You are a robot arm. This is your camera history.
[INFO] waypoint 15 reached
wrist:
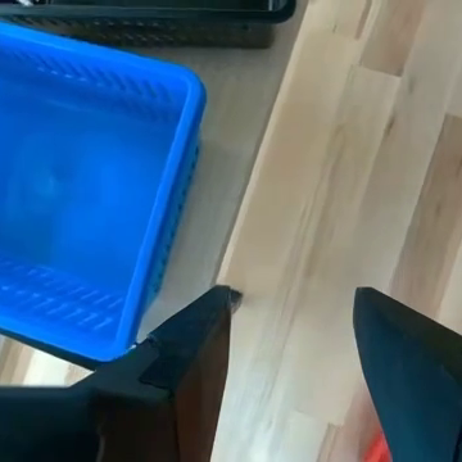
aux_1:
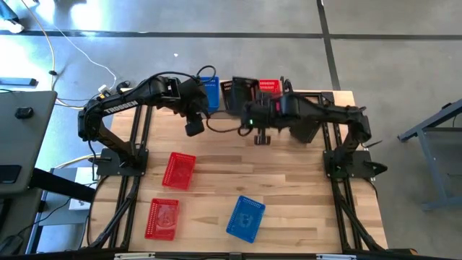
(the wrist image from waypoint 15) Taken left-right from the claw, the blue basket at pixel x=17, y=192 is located 0.139 metres left.
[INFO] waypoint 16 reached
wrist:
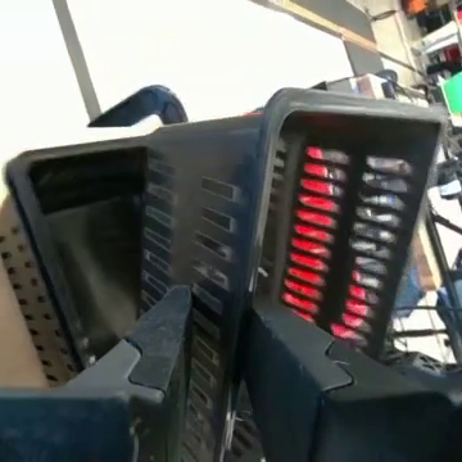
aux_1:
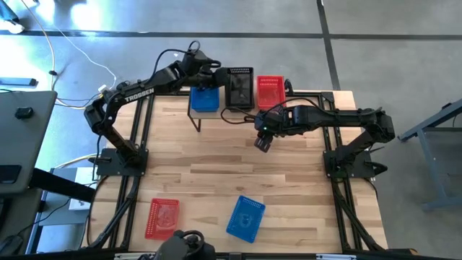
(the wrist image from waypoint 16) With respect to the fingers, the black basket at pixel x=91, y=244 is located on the left.
